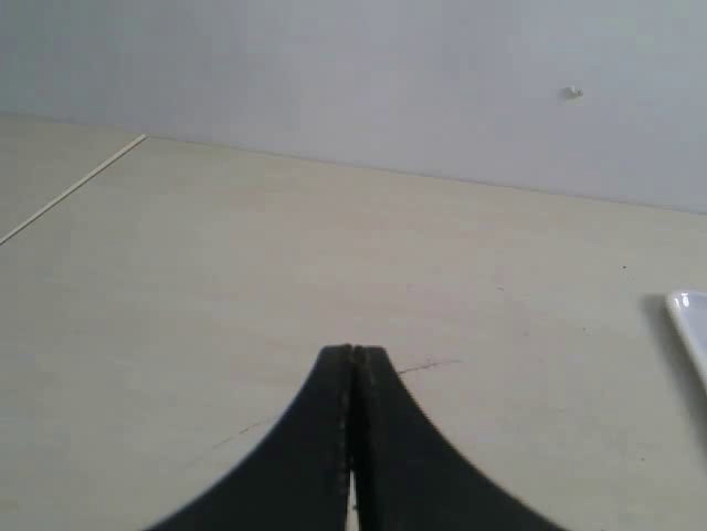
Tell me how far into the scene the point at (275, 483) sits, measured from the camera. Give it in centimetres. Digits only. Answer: 7
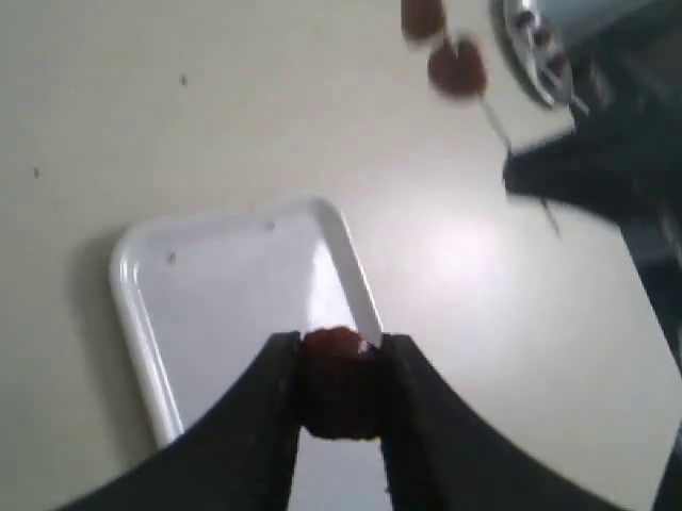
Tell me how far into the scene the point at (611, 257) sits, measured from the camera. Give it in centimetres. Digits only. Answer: 82
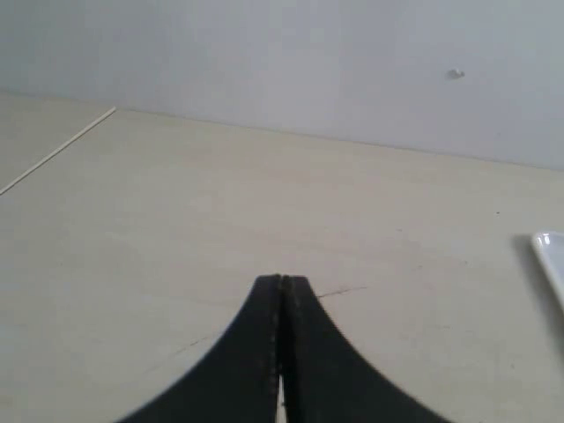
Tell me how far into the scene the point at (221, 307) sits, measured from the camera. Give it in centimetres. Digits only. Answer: 37
